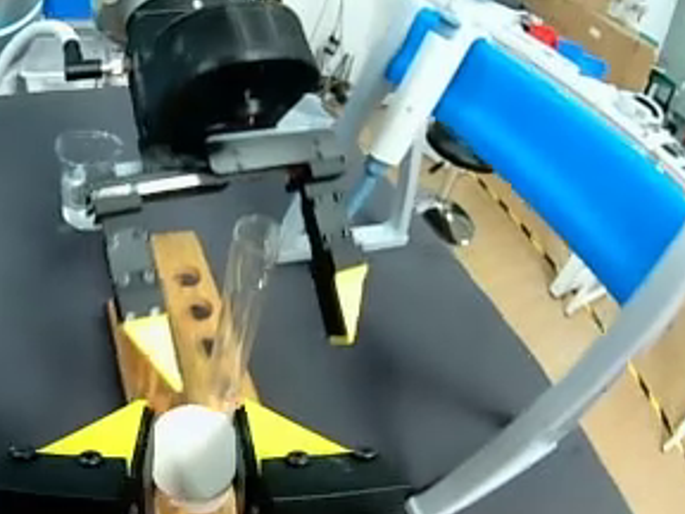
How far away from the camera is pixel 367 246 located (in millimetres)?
550

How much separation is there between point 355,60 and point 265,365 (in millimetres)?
2778

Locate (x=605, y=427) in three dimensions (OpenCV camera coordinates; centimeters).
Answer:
(97.1, 58.9, 153.7)

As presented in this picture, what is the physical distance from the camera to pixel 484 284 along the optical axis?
6.304 feet

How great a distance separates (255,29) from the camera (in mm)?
175

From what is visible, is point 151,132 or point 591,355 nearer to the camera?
point 151,132

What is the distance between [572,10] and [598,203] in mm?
3205

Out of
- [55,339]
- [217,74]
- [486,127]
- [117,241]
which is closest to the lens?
[217,74]

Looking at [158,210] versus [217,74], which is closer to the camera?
[217,74]

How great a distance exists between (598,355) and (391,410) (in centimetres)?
20.0

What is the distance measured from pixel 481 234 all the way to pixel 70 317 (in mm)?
1988

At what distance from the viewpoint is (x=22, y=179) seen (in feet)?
1.54

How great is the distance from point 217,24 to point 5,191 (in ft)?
1.38

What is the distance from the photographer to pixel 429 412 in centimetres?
41.8

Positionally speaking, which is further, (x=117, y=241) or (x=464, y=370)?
(x=464, y=370)

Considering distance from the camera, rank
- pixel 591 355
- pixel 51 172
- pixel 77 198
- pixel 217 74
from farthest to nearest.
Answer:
pixel 51 172 > pixel 77 198 > pixel 591 355 > pixel 217 74

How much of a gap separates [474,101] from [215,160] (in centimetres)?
19.7

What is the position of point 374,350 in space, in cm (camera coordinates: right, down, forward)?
(3.1, 8.4, 45.1)

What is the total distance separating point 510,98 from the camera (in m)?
0.31

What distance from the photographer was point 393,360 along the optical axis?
1.478 feet

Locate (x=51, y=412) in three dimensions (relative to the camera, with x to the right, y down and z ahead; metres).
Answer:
(-0.203, 0.119, 0.307)

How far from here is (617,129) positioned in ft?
5.16

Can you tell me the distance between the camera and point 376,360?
44.4cm
